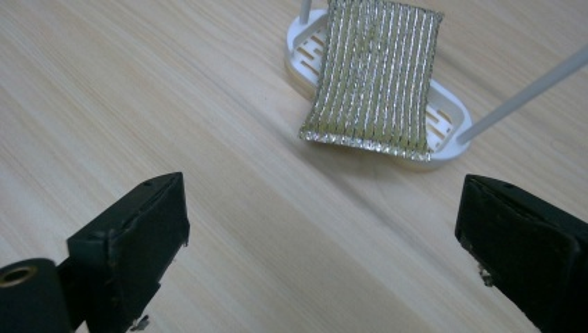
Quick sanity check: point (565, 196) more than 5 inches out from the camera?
yes
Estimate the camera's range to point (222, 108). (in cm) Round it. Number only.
25
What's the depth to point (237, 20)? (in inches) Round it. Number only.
11
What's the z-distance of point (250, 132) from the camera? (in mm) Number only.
240
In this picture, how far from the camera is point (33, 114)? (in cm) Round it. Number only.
23
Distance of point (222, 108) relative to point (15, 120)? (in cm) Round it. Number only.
15
